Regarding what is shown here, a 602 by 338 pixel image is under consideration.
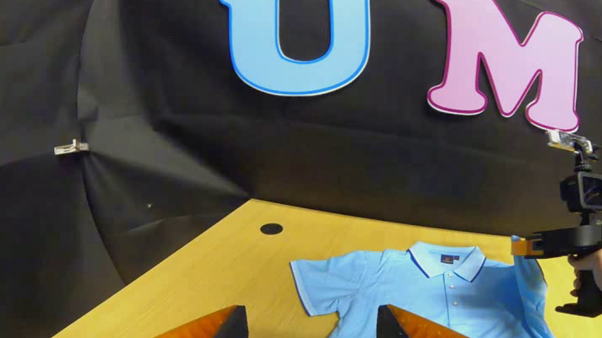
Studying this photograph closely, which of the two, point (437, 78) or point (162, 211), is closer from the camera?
point (437, 78)

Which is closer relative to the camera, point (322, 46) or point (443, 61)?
point (443, 61)

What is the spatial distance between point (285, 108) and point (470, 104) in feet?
1.18

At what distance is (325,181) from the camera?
0.62 m

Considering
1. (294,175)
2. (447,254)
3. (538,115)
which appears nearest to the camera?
(538,115)

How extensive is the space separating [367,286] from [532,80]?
534mm

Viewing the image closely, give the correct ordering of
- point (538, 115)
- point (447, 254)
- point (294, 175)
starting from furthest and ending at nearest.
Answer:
point (294, 175)
point (447, 254)
point (538, 115)

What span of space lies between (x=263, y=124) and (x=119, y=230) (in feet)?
1.72

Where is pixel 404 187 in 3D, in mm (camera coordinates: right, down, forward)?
(222, 43, 556)

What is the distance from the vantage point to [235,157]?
0.66 meters

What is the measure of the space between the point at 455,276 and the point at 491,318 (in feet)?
0.43

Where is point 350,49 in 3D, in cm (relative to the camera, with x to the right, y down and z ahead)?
(8.6, -25.1, 45.1)

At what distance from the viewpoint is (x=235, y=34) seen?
1.636 ft

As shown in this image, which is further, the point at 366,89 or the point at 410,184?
the point at 410,184

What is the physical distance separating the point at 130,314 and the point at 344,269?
0.39 m

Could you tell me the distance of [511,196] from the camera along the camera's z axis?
45.8 cm

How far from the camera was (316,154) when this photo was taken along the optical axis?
58.7 centimetres

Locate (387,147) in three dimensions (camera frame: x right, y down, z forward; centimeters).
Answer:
(17.0, -5.1, 51.9)

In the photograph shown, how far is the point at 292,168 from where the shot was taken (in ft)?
2.07

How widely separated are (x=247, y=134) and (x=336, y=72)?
25.6 cm

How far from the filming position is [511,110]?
0.39m

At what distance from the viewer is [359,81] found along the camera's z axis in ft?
1.55

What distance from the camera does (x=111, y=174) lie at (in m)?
0.61
